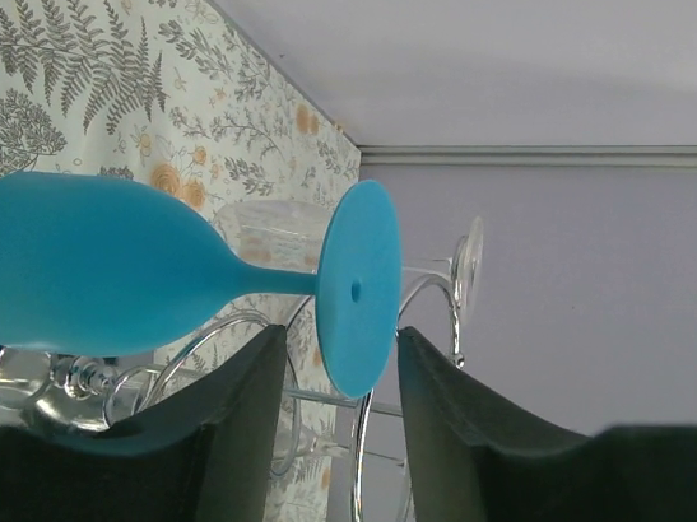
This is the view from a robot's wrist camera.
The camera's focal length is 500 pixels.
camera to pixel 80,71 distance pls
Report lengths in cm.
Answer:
Around 33.7 cm.
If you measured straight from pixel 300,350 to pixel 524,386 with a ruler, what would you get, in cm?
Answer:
Around 40.0 cm.
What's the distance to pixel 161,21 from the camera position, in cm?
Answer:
Around 40.7 cm.
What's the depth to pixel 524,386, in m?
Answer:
Around 0.839 m.
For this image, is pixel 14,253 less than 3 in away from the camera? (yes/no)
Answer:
No.
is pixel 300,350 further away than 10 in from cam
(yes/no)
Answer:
Yes.
